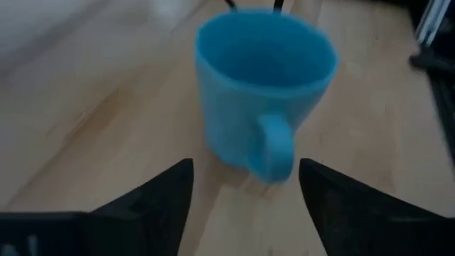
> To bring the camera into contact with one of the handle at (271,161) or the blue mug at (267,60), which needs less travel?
The handle
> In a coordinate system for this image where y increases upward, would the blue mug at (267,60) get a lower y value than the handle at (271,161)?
No
